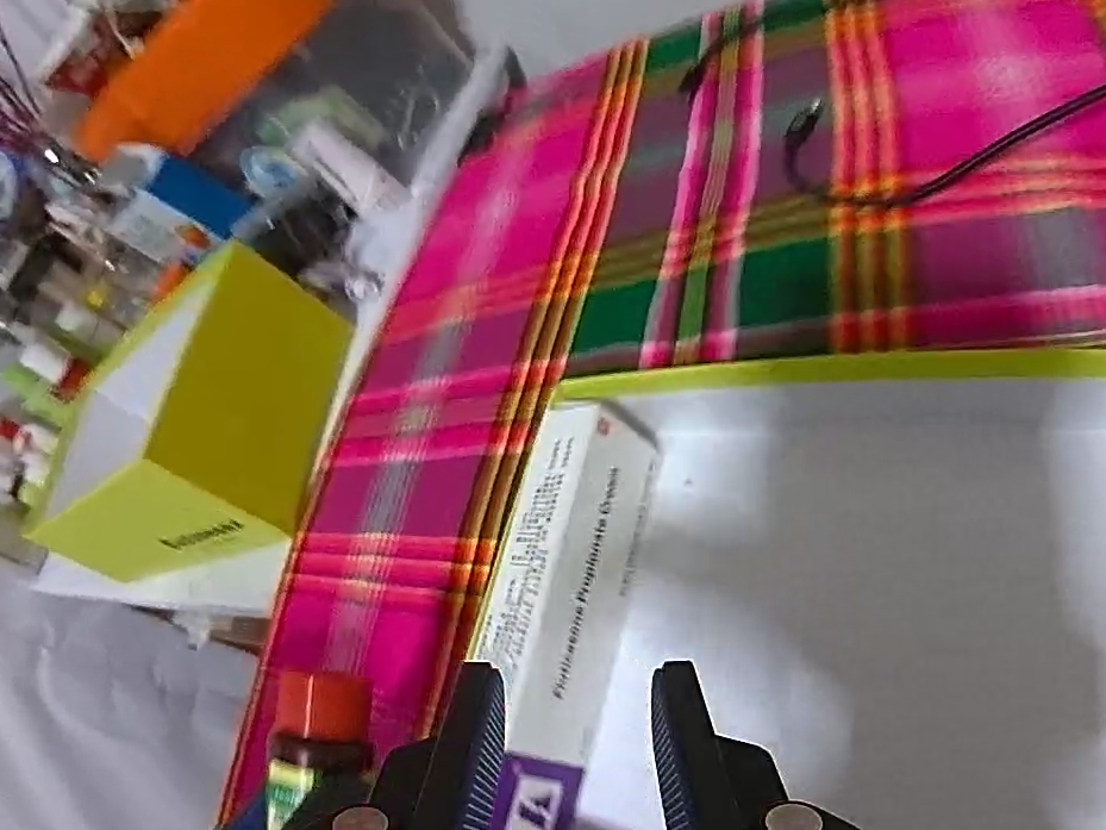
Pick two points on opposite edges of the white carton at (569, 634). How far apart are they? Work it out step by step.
Actual size ~ 4.2 cm
Endpoints: (483, 613), (618, 647)
Apparent size = sqrt((618 - 483)**2 + (647 - 613)**2) = 139 px
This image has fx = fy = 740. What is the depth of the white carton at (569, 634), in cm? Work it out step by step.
Distance from the camera = focal length * actual size / apparent size = 740 * 4.2 / 139 = 22.4 cm
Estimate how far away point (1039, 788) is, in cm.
13.6
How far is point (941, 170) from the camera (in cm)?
22.5
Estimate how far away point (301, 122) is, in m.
0.438
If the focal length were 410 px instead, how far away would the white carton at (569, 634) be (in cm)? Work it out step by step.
Distance from the camera = focal length * actual size / apparent size = 410 * 4.2 / 139 = 12.4 cm
